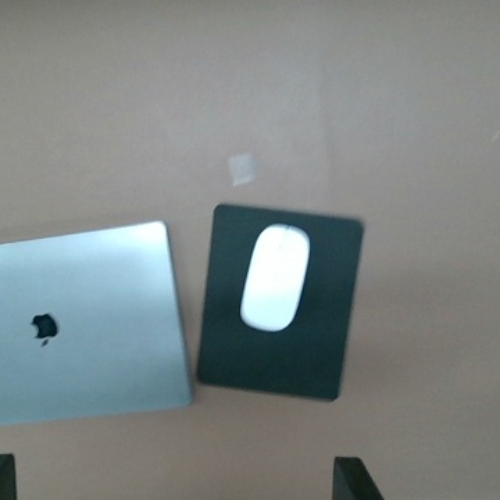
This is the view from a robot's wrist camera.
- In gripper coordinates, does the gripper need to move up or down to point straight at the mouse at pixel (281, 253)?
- Up.
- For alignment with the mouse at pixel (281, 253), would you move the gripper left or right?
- Right.
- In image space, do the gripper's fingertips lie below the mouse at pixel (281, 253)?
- Yes.
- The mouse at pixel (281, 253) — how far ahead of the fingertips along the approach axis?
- Approx. 425 millimeters.
